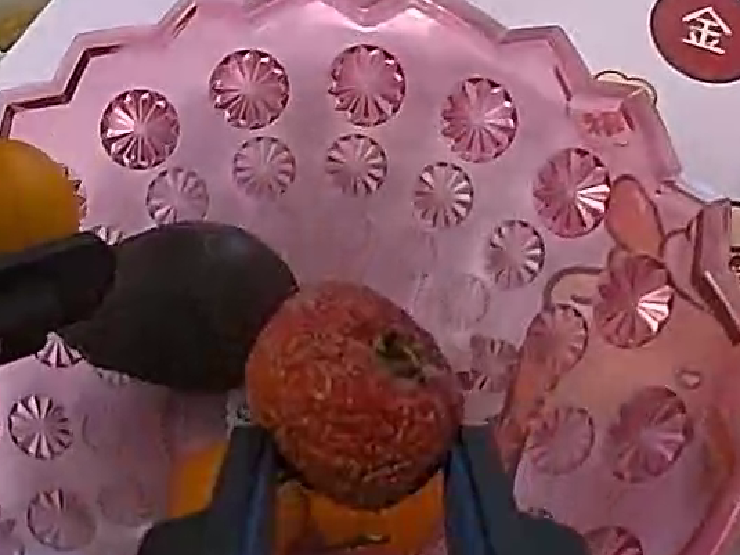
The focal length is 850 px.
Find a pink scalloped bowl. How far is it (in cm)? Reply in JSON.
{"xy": [428, 155], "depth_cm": 30.2}
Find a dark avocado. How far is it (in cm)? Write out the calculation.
Location: (190, 299)
Edges: (141, 380), (229, 226)
Size in pixels = √((229 − 141)² + (380 − 226)²) = 177 px
True size ≈ 5.7 cm
Distance = focal length × true size / size in pixels = 850 × 5.7 / 177 = 27.4 cm
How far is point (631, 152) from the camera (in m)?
0.26
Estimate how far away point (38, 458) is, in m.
0.26
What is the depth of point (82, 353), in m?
0.27
